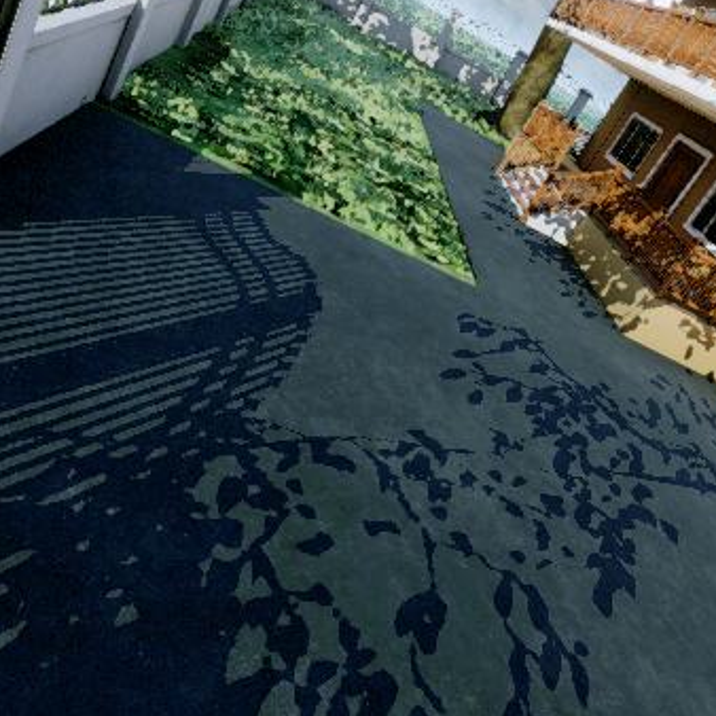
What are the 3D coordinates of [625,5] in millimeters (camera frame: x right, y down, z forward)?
(5548, -7300, 12532)

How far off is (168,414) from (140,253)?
1845mm

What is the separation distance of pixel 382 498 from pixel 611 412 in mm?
4096

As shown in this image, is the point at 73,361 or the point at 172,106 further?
the point at 172,106

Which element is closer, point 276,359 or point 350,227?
point 276,359

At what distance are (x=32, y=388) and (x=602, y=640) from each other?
3965 millimetres

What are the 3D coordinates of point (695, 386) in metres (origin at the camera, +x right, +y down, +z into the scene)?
(5.25, 0.42, 10.14)

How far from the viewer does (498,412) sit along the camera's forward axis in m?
6.57

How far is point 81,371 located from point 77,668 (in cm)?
183

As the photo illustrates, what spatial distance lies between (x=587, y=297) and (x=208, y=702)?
9.34 metres

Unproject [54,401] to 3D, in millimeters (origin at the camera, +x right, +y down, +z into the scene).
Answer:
(-1705, 201, 4209)

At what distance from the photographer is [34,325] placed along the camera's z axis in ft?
15.1

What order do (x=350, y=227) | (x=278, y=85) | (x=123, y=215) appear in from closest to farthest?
(x=123, y=215), (x=350, y=227), (x=278, y=85)

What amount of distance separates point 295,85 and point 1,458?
10550 mm

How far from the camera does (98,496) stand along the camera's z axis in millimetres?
3869

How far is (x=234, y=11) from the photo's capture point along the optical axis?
14.4 meters

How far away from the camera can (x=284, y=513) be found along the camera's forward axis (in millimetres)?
4360

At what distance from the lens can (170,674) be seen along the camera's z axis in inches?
132

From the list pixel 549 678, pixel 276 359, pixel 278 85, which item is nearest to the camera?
pixel 549 678

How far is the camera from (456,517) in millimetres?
5073

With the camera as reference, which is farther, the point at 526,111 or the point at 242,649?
the point at 526,111

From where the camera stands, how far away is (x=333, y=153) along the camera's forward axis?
10.5 meters

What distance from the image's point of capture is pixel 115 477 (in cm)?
401
